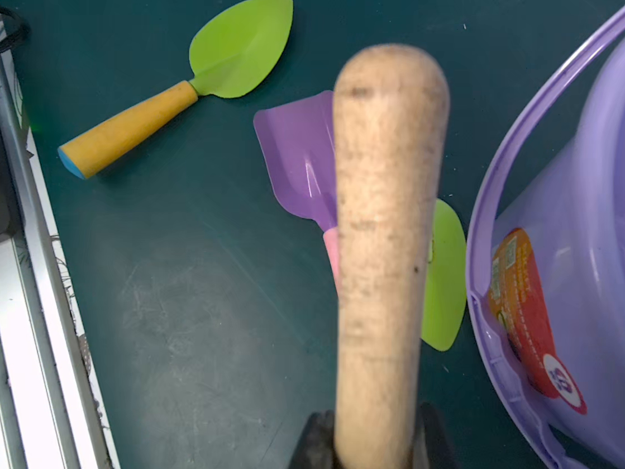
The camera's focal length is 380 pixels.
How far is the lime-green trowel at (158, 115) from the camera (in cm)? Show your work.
Physical size ≈ 21.2 cm
Edges: (85, 178), (292, 3)
Size in the image = √((292 - 85)² + (178 - 3)²) = 271 px
Distance = focal length · physical size / size in the image = 380 · 21.2 / 271 = 29.7 cm
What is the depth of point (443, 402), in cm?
25.8
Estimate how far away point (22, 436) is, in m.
0.243
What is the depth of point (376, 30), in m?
0.339
